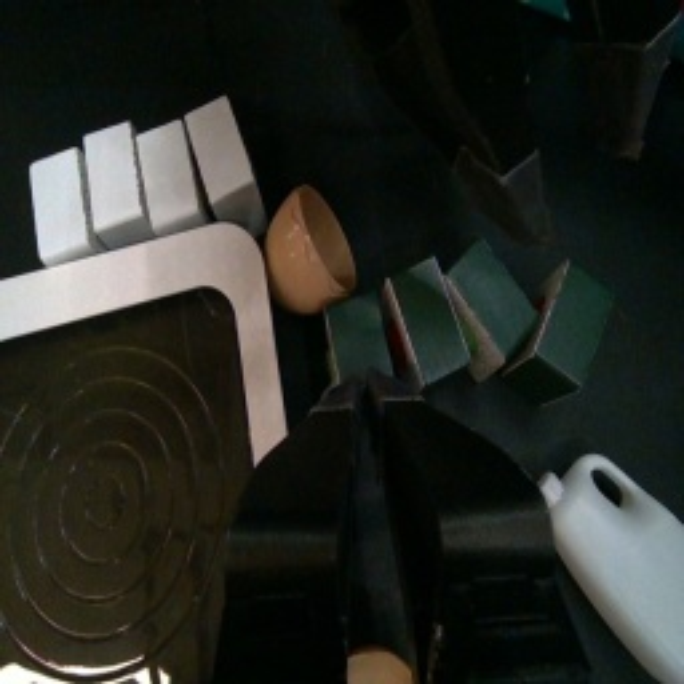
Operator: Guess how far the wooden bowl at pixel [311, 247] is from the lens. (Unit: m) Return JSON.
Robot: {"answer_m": 0.166}
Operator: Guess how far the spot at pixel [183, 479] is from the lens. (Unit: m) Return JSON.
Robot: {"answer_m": 0.158}
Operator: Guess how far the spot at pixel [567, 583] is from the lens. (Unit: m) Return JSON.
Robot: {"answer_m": 0.181}
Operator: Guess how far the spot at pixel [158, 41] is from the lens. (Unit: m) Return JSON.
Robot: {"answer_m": 0.239}
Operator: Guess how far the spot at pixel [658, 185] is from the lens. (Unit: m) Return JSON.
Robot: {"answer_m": 0.220}
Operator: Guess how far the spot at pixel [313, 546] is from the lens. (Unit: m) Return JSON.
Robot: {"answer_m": 0.071}
